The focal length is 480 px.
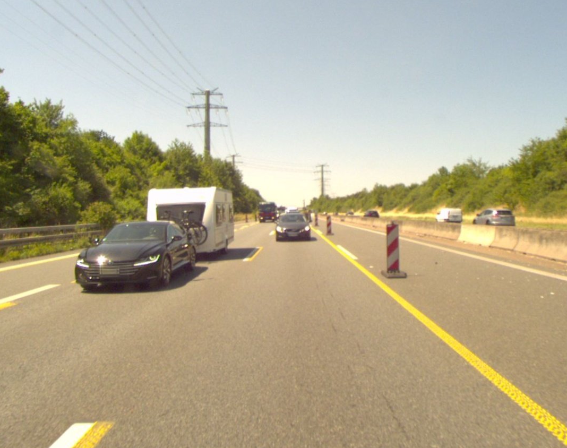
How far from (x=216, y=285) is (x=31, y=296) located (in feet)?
12.8

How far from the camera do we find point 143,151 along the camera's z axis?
6615 cm

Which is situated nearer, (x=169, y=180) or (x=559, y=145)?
(x=169, y=180)

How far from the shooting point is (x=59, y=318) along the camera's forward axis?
813 cm

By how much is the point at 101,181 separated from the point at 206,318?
108ft

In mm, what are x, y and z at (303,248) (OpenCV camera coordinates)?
(864, 1048, 20593)

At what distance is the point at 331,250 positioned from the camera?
63.3ft

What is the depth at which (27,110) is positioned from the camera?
3298cm

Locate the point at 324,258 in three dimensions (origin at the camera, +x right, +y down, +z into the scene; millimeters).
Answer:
(1387, 1163, 16521)

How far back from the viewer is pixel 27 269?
1573 cm

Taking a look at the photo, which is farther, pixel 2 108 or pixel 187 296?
pixel 2 108

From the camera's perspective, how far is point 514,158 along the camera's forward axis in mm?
66394

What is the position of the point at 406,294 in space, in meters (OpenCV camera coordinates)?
(2.37, 1.37, 9.36)

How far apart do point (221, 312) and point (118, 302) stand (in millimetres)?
2532

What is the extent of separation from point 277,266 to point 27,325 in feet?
25.2

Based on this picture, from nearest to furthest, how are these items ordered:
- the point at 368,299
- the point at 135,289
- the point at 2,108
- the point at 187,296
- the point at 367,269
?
1. the point at 368,299
2. the point at 187,296
3. the point at 135,289
4. the point at 367,269
5. the point at 2,108

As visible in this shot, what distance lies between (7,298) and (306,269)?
23.8 ft

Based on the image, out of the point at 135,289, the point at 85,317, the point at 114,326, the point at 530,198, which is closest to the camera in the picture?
the point at 114,326

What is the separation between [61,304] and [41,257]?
1240cm

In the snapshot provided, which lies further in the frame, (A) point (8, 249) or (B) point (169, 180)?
(B) point (169, 180)

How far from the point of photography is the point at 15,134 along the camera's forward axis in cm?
3354

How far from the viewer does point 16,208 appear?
27.5 metres

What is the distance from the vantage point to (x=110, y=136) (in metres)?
55.5
